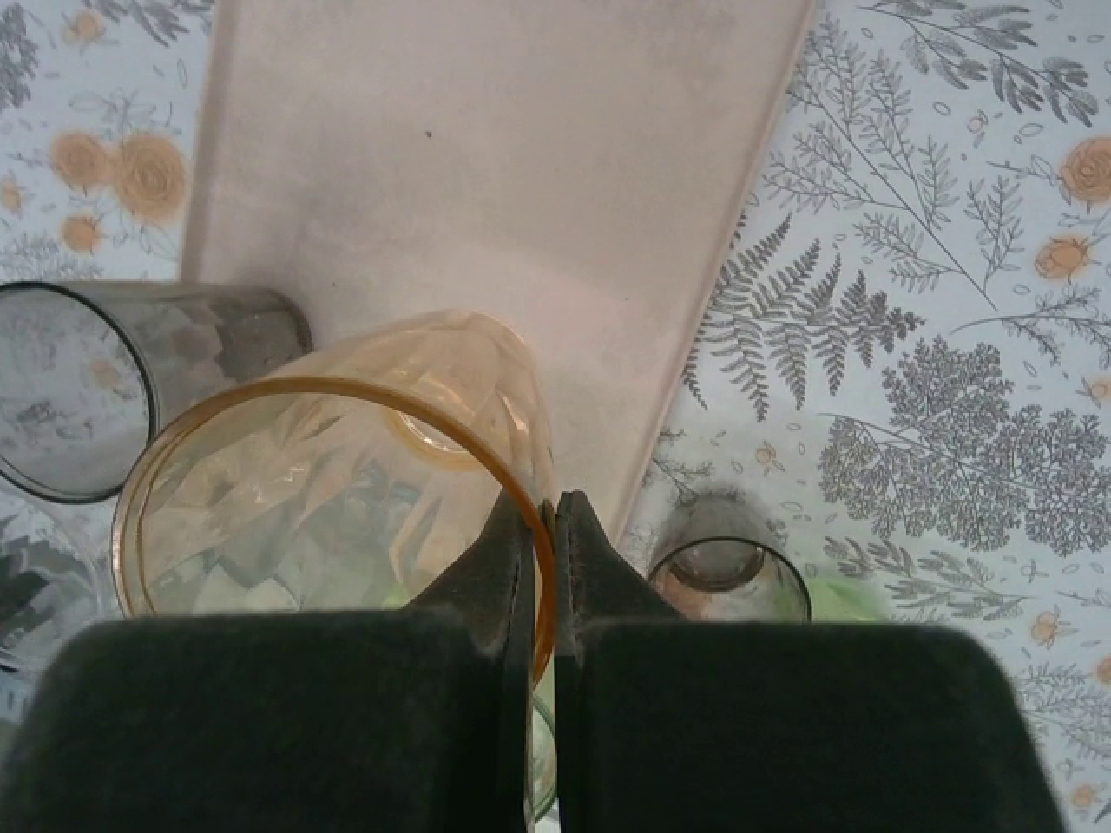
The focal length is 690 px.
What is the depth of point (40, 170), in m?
0.375
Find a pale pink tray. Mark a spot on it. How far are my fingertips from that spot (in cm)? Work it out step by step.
Where the fingertips would meet: pixel (550, 501), depth ≈ 14.9 cm
Pale pink tray: pixel (533, 163), depth ≈ 33.2 cm
Ahead = object depth - fingertip depth = 33.2 - 14.9 = 18.3 cm
Right of the fingertips ≈ -1.1 cm
Down from the fingertips ≈ -14.1 cm
Total distance = √(ahead² + right² + down²) = √(18.3² + (-1.1)² + (-14.1)²) = 23.1 cm
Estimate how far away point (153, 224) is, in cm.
37.3
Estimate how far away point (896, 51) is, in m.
0.301
